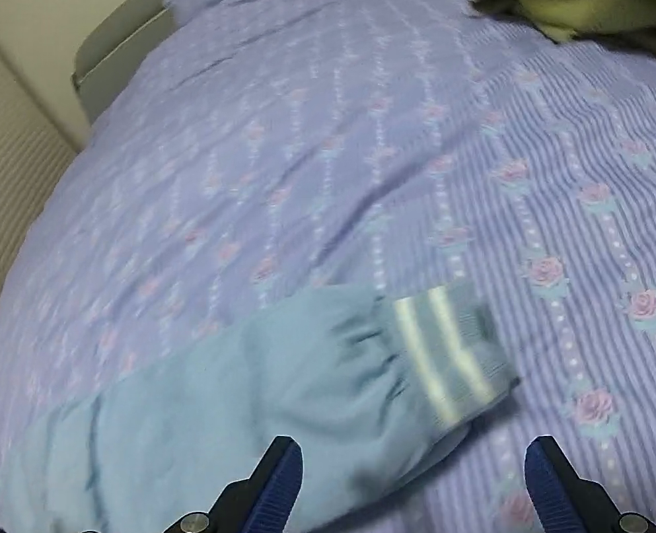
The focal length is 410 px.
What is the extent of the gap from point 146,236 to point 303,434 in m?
0.369

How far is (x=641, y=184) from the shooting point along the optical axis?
0.213 metres

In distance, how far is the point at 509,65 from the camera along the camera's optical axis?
36.5 cm

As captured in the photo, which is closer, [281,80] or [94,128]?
[281,80]

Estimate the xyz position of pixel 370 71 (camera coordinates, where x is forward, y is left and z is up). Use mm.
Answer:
(468, -42, 247)

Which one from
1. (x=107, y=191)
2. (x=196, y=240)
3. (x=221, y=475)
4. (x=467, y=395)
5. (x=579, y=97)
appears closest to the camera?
(x=467, y=395)

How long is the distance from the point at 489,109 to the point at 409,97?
92 millimetres

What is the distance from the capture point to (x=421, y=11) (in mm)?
608

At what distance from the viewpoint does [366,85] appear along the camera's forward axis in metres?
0.444

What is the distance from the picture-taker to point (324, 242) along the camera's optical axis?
1.008 ft

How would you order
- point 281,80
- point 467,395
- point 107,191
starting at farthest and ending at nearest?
point 107,191 > point 281,80 > point 467,395

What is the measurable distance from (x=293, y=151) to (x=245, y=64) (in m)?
0.494

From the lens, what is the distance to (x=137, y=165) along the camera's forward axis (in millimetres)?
647

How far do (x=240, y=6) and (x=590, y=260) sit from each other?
1.148 meters

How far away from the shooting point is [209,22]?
3.321ft

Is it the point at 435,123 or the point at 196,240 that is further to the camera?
the point at 196,240

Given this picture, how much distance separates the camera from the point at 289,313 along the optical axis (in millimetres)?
198

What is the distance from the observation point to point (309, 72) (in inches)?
21.27

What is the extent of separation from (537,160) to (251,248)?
0.787 ft

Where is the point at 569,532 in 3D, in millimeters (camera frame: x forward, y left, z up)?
(60, -49, -55)

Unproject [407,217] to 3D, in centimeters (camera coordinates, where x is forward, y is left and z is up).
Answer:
(28.5, -5.5, 3.5)

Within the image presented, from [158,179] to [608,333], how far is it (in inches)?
21.88

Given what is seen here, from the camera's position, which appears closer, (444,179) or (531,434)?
(531,434)
